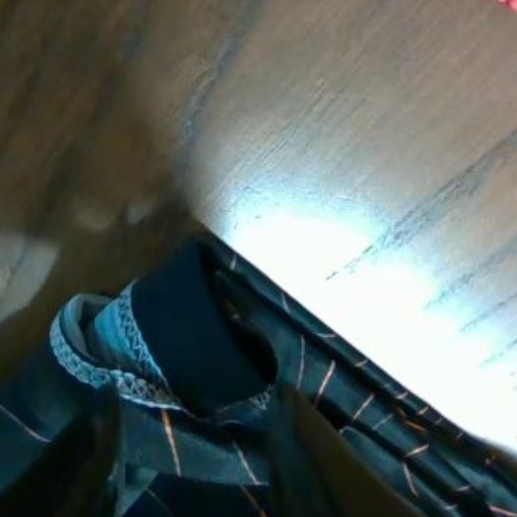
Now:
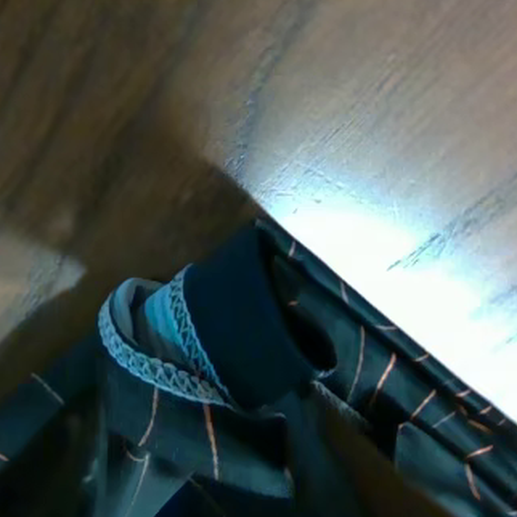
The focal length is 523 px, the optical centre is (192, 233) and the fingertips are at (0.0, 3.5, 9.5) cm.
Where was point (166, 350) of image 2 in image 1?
[114, 362]
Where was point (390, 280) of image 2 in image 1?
[333, 288]
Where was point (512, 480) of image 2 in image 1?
[448, 476]
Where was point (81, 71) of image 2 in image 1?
[24, 95]
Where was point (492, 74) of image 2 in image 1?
[412, 98]
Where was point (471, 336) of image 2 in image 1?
[411, 339]
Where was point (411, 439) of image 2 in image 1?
[353, 441]
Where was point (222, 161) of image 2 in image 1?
[164, 179]
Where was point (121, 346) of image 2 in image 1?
[79, 363]
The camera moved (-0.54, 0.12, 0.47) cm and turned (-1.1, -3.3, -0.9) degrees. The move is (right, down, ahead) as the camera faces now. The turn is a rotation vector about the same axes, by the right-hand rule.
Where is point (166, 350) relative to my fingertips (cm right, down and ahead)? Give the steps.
Match in image 1: (114, 362)
Lens distortion: small
Corrected for the turn = (114, 362) rotated by (1.1, 3.3, 0.9) degrees = (143, 350)
Disparity in x = 143 - 166 = -23 px
Pixels from centre = 143 - 192 = -49 px
Depth = (focal length * move right - pixels from centre * move ahead) / disparity = (523 * (-0.54) - (-49) * 0.47) / (-23) = (-282.42 - (-23.03)) / (-23) = -259.39 / (-23) = 11.3 cm
Right of the camera = (x - centre x) * depth / focal length = (166 - 192) * 11.3 / 523 = -0.6 cm
Down from the camera = (y - centre y) * depth / focal length = (350 - 233) * 11.3 / 523 = 2.5 cm
Offset = (right, down, depth) - fingertips = (-0.6, 2.5, 11.3) - (0.0, 3.5, 9.5) = (-0.6, -1.0, 1.8) cm
If I closed now, would that point be between the fingertips? no
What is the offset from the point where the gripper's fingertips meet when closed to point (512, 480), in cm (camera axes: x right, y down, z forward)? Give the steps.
Match in image 1: (448, 476)
Lens distortion: small
Corrected for the turn = (448, 476) rotated by (1.1, 3.3, 0.9) degrees = (480, 475)
Disparity in x = 480 - 512 = -32 px
Pixels from centre = 480 - 192 = 288 px
Depth = (focal length * move right - pixels from centre * move ahead) / disparity = (523 * (-0.54) - 288 * 0.47) / (-32) = (-282.42 - 135.36) / (-32) = -417.78 / (-32) = 13.1 cm
Right of the camera ≈ 8.2 cm
Down from the camera ≈ 6.2 cm
Offset = (right, down, depth) - fingertips = (8.2, 6.2, 13.1) - (0.0, 3.5, 9.5) = (8.2, 2.7, 3.6) cm
If I closed now, would that point be between the fingertips? no
